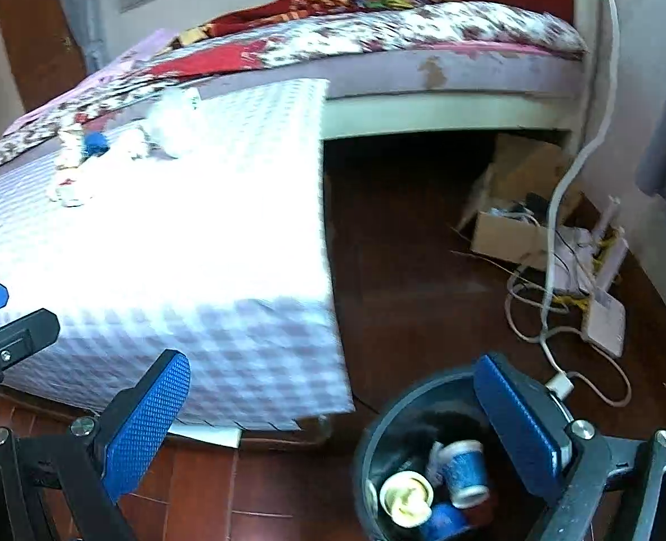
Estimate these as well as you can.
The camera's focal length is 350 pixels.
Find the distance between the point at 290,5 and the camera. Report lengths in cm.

128.5 centimetres

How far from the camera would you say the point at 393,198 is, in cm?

101.4 centimetres

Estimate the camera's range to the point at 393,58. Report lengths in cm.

62.2 centimetres

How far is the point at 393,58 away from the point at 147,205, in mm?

581 millimetres

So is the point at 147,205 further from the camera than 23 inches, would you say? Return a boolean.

false

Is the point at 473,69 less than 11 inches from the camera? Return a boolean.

false

